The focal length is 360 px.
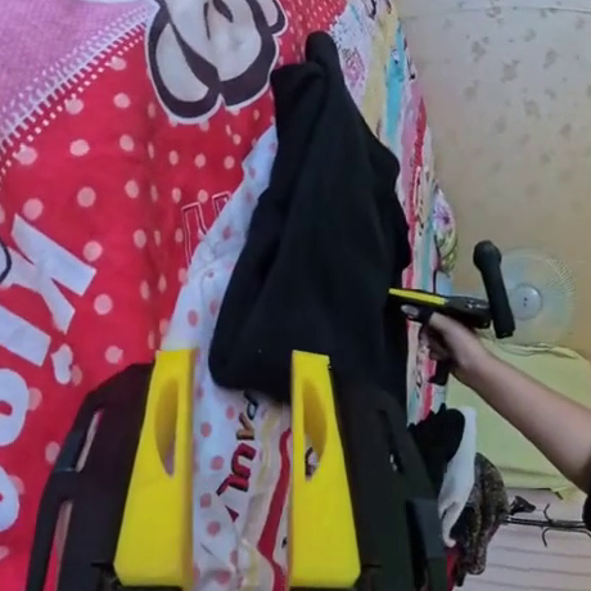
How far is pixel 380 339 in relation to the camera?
1.352 feet

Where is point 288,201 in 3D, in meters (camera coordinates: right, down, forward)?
(-0.004, -0.062, 0.239)

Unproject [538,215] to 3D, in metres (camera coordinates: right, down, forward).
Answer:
(1.214, -0.438, 1.612)

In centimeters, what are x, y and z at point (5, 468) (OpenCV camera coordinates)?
(-9.4, 5.3, 8.4)

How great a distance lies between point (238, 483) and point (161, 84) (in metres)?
0.237

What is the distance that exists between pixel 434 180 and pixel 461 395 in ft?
4.803

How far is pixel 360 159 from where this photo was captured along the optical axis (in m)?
0.334

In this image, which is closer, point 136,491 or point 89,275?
point 136,491

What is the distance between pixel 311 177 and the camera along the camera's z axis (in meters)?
0.245

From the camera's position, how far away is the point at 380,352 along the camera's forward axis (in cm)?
41.7

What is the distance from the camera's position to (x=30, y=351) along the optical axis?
0.338 feet

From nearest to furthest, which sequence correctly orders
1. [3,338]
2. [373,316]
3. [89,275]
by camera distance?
1. [3,338]
2. [89,275]
3. [373,316]

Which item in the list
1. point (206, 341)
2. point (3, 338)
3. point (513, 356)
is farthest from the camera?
point (513, 356)

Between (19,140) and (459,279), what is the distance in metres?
2.167

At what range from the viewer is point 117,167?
0.453 feet

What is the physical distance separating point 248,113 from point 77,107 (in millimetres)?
140

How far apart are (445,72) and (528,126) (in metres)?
0.413

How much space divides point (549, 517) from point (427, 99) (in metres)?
2.633

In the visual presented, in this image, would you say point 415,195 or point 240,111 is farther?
point 415,195

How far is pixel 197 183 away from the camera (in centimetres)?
20.0

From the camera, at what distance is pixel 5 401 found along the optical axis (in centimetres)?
9.1

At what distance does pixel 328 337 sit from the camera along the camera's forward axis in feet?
0.961

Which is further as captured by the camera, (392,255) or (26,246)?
(392,255)
